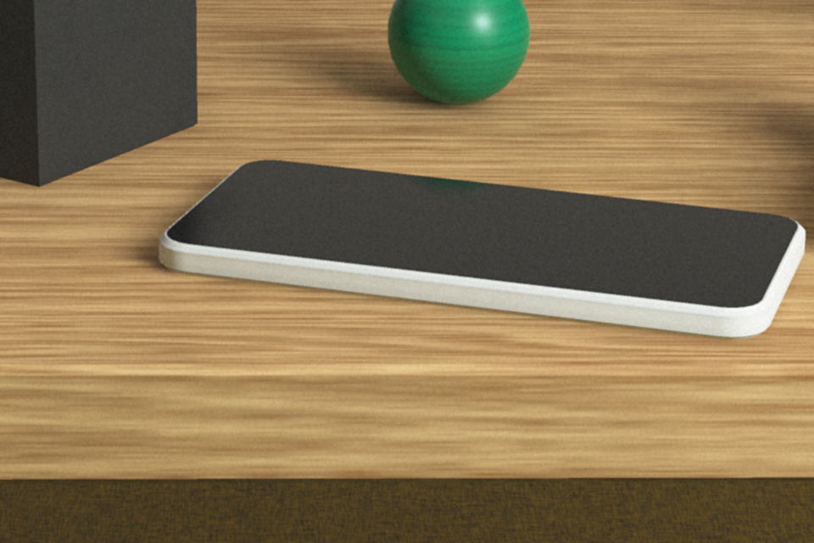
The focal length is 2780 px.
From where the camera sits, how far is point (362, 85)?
2.803ft

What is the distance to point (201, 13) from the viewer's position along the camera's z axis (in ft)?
3.054

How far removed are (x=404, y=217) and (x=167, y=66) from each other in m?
0.114

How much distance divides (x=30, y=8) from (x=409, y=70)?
131 millimetres

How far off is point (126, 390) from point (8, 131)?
14.1cm

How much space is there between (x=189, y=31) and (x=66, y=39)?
2.19 inches

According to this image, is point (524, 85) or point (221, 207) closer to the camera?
point (221, 207)

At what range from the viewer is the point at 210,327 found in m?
0.662

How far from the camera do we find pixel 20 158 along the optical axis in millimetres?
757

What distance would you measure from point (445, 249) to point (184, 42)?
143mm

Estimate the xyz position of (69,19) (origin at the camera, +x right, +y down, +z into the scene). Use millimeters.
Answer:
(-91, -68, 752)

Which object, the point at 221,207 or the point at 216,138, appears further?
the point at 216,138

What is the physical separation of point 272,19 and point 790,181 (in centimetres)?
22.2

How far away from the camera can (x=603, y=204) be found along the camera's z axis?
72.6 cm

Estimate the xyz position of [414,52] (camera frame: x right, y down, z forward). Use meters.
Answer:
(0.002, -0.065, 0.817)

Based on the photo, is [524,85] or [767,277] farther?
[524,85]

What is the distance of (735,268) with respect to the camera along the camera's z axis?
68.2 centimetres

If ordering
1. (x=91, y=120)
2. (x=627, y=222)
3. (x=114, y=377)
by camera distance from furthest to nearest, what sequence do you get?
(x=91, y=120) > (x=627, y=222) > (x=114, y=377)

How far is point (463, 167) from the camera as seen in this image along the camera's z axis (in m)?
0.780

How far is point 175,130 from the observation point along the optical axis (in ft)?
2.635

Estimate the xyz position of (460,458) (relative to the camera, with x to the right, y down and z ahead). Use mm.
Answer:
(13, 44, 649)

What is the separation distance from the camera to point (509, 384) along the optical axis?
0.643 meters

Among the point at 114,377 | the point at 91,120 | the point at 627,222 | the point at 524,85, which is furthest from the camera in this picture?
the point at 524,85
